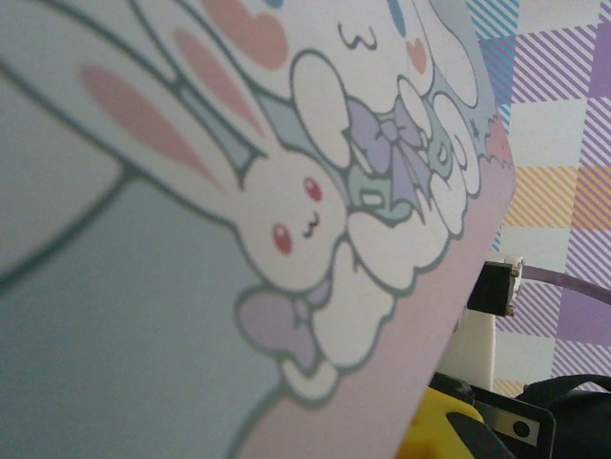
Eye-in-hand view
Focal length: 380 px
Query: the depth at the spot at column 548, row 75 (m)?
Result: 0.496
Query: What is the distance between the camera and the spot at column 578, row 75 (m)?
Result: 0.484
Query: Find the distance between the spot at column 535, row 379 and the camera. (Unit: m)
Result: 0.601
Query: Find the distance between the spot at column 487, row 335 and the camera. (Unit: m)
Result: 0.164
Query: Guess how far the spot at column 279, row 239 is from the lens. (Unit: m)
Result: 0.047
